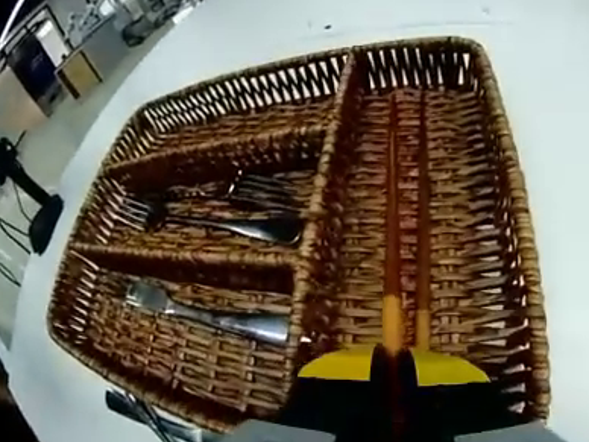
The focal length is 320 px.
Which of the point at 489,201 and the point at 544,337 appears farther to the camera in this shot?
the point at 489,201

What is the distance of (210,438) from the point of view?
0.542 ft

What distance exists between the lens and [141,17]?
396.0 cm

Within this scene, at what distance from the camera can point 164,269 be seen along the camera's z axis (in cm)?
21.5

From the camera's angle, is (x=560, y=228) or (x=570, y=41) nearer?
(x=560, y=228)

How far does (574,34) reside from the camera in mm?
207

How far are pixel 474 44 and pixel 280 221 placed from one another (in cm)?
18.1

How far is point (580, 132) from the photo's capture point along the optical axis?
16.1 cm

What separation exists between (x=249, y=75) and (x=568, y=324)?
0.968 ft

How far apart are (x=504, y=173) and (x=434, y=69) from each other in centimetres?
12.5

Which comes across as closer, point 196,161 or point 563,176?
point 563,176

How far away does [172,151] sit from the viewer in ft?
0.789

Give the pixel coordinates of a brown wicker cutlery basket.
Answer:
(515, 252)

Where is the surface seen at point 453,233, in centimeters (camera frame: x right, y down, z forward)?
(8.8, 0.7, 16.4)

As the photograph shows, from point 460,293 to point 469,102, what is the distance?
0.146 meters

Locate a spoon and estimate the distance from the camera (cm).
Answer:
[196,313], 20.7 cm

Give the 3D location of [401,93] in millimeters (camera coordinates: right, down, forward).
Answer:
(81, -103, 232)

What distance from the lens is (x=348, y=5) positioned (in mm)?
380

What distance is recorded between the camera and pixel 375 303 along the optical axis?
0.535 feet
